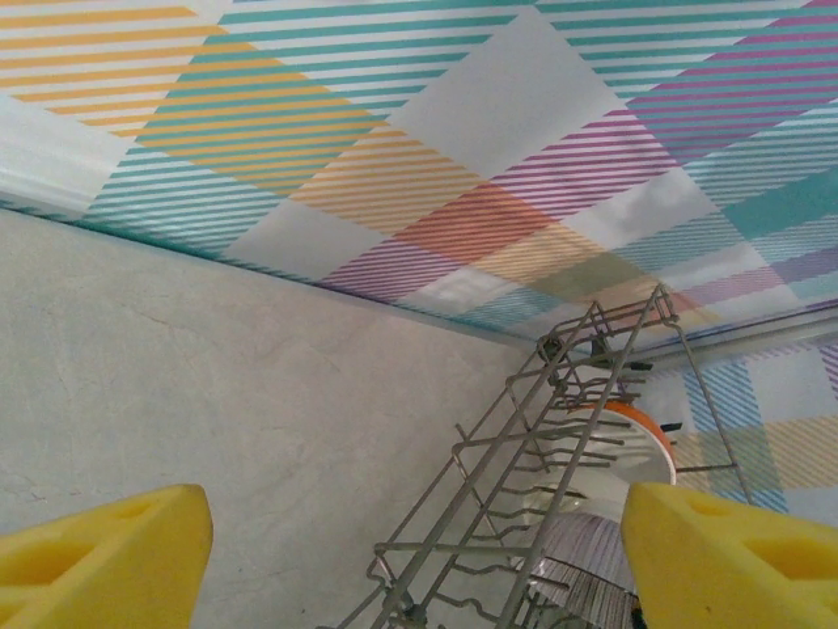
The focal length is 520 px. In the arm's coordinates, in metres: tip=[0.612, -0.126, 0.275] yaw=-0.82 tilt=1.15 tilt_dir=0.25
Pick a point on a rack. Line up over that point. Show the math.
Rack: pixel (461, 573)
Spot straight below the gripper: (42, 555)
Gap right in the image ≈ 0.313 m
Gap up in the image ≈ -0.008 m
Image right, in the arm's axes = (cos(yaw), sin(yaw)) = (cos(-0.82), sin(-0.82)) = (0.682, -0.731)
Image up, in the arm's axes = (-sin(yaw), cos(yaw)) = (0.731, 0.682)
Move = gap right * image right + gap up * image up = 0.313 * (0.682, -0.731) + (-0.008) * (0.731, 0.682) = (0.208, -0.234) m
New position = tip + move = (0.612, -0.126) + (0.208, -0.234) = (0.820, -0.360) m
Length of the move = sqrt(0.208^2 + (-0.234)^2) = 0.313 m
Lined up already (within 0.02 m)? 0.313 >= 0.02, so no
